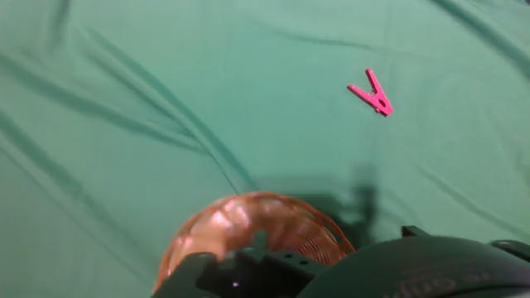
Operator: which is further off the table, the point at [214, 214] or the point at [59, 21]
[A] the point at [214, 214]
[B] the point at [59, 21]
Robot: A
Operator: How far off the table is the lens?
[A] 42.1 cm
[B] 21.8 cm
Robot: A
